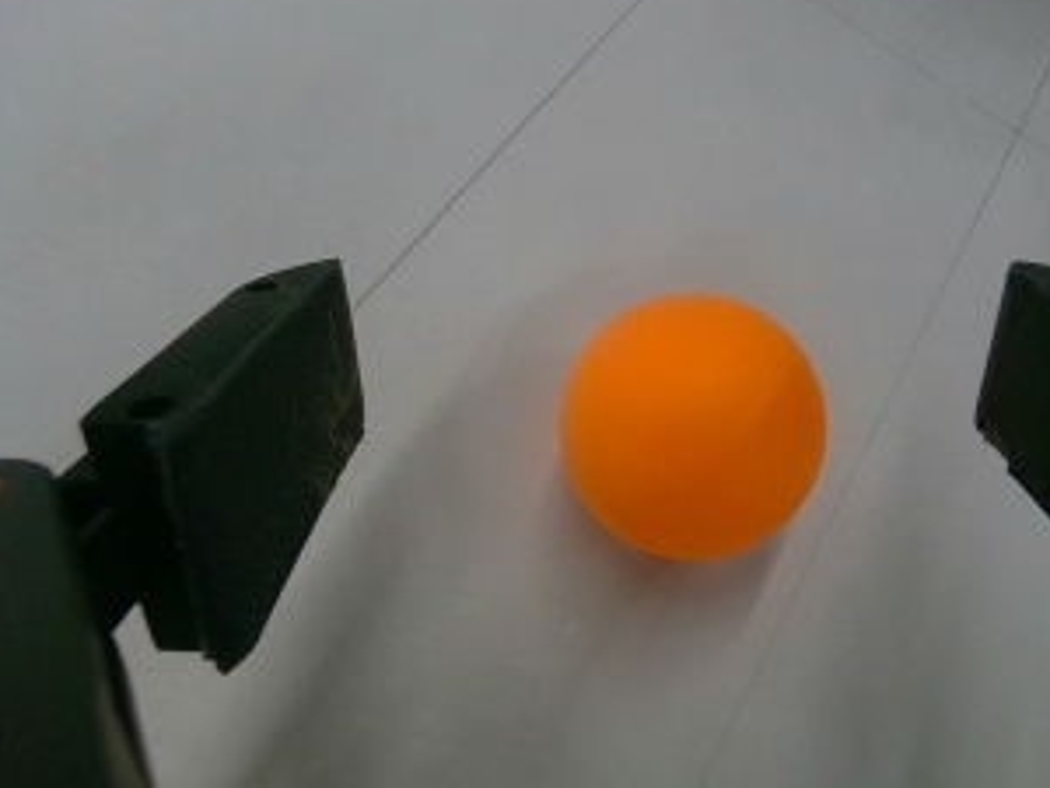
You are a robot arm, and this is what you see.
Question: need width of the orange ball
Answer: 3.7 centimetres

